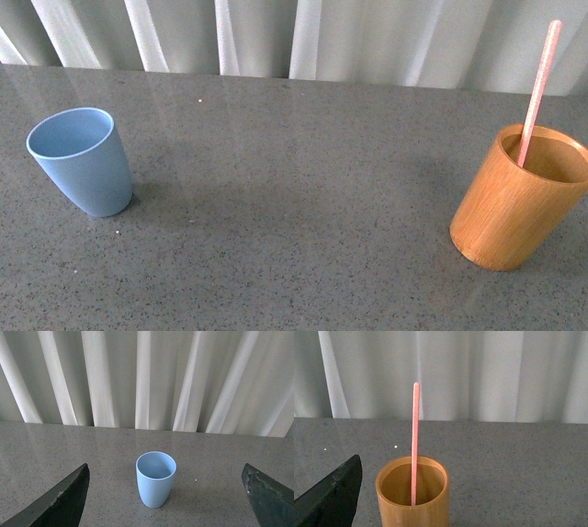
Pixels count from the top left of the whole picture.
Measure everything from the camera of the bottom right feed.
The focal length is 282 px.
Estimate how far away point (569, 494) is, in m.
0.456
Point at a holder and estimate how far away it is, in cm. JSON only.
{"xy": [413, 522], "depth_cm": 28.9}
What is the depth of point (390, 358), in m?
0.619
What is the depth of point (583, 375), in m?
0.585
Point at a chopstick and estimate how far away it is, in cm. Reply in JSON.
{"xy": [415, 439], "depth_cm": 33.6}
